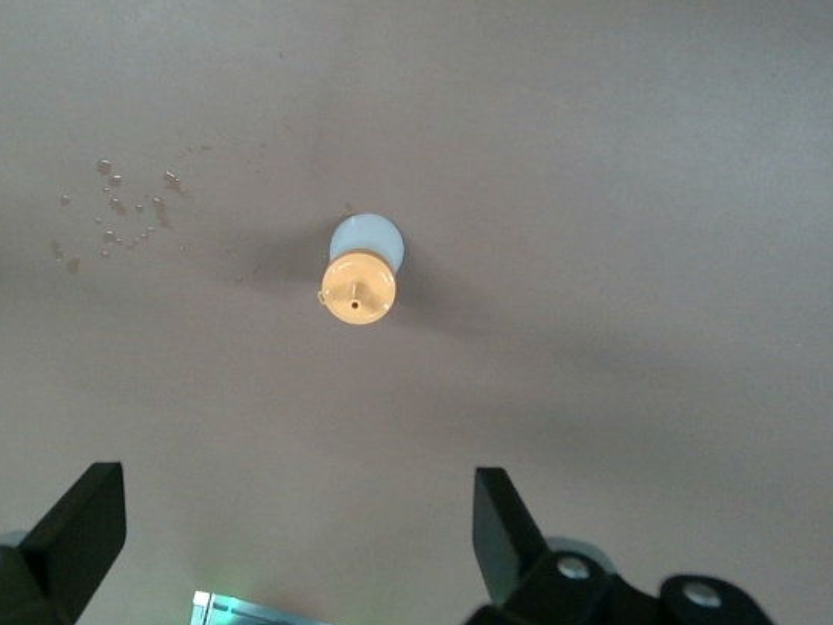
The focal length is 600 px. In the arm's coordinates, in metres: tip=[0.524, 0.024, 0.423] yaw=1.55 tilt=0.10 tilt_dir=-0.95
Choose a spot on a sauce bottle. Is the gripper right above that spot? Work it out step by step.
Sauce bottle: pixel (361, 273)
Where the gripper would land: (354, 280)
Offset right in the image ≈ 0.005 m
Offset up in the image ≈ 0.004 m
Image right, in the arm's axes = (cos(yaw), sin(yaw)) = (cos(1.55), sin(1.55)) = (0.021, 1.000)
Image up, in the arm's axes = (-sin(yaw), cos(yaw)) = (-1.000, 0.021)
Move = offset right × image right + offset up × image up = 0.005 × (0.021, 1.000) + 0.004 × (-1.000, 0.021) = (-0.004, 0.005) m
Target = tip + move = (0.524, 0.024) + (-0.004, 0.005) = (0.520, 0.029) m
Distance to move = √((-0.004)² + 0.005²) = 0.006 m
Lined up (within 0.02 m)? 0.006 < 0.02, so yes
